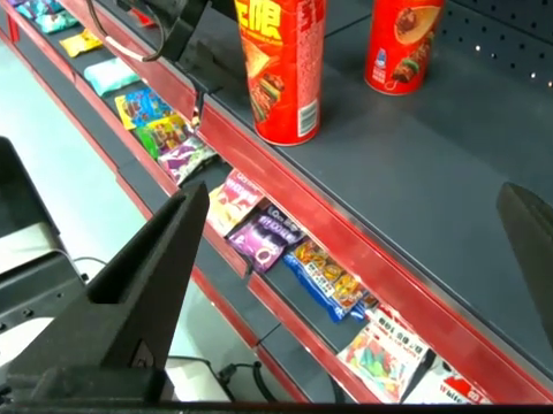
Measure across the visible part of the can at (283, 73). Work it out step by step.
Physical span ≈ 6.0 cm
Edges: (247, 73), (320, 73)
Span in the image = 320 − 247 = 73 px
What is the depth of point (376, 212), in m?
0.324
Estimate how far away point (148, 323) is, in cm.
8.1
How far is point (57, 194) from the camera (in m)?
1.464
